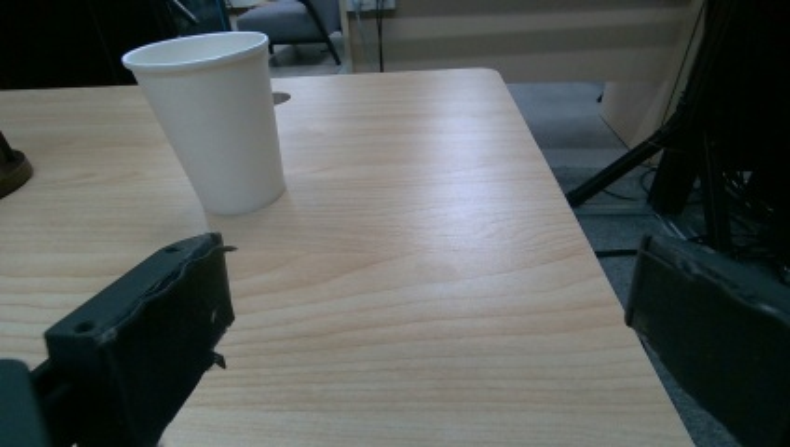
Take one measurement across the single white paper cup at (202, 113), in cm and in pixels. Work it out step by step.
True size: about 10.7 cm
Opposite edges: (194, 37), (213, 213)
Apparent size = sqrt((213 - 194)^2 + (213 - 37)^2) = 177 px
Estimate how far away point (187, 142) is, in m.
0.214
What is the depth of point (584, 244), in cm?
20.2
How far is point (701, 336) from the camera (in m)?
0.069
